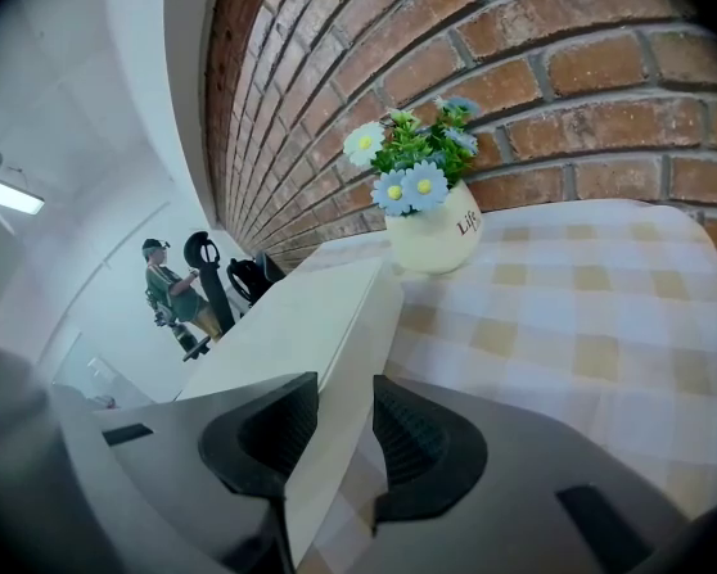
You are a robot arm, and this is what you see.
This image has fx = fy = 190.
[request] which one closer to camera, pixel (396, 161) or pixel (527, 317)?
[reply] pixel (527, 317)
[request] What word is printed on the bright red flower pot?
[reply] The pot is cream-white, not red; it says "Life".
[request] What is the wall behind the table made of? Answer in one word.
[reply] Brick
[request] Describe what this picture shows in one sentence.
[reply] A gripper reaches over a table with a checked cloth, where a white box and a small pot of artificial-looking flowers sit near a wall, while a person stands in the background.
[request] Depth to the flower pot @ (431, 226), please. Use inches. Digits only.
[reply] 7.6
